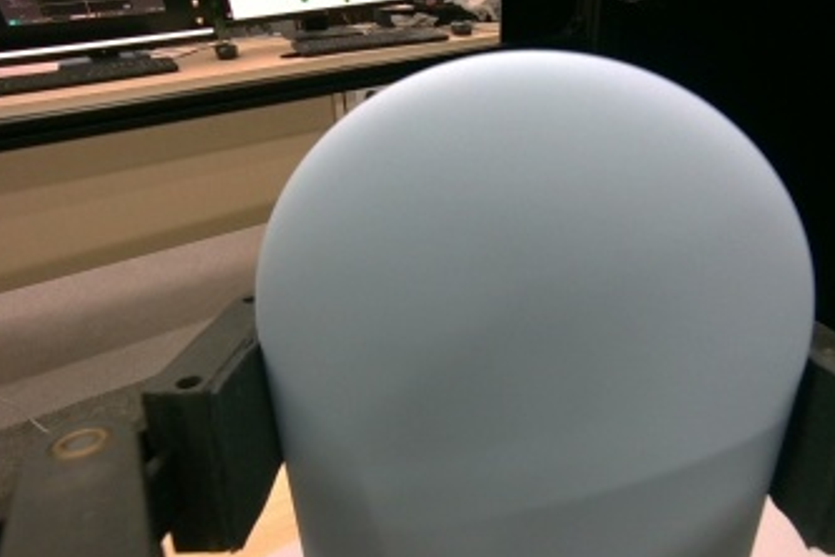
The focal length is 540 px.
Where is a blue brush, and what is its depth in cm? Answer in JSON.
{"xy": [532, 314], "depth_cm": 6.5}
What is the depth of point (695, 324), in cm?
6.6
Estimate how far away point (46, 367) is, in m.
1.559
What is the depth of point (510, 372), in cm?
6.6
